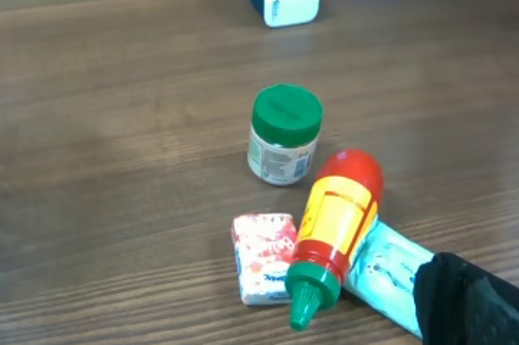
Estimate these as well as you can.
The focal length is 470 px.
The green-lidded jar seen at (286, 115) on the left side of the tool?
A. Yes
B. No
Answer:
B
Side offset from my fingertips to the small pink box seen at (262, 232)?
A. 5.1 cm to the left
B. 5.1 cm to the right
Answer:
B
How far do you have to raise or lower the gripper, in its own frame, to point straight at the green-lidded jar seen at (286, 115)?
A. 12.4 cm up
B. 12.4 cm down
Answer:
B
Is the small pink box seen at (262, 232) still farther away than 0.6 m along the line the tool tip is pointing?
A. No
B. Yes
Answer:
A
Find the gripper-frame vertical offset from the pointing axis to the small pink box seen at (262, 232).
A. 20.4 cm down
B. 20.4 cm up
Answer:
A
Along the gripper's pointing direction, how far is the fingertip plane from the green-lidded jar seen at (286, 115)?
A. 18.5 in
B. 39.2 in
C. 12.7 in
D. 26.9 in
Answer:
C
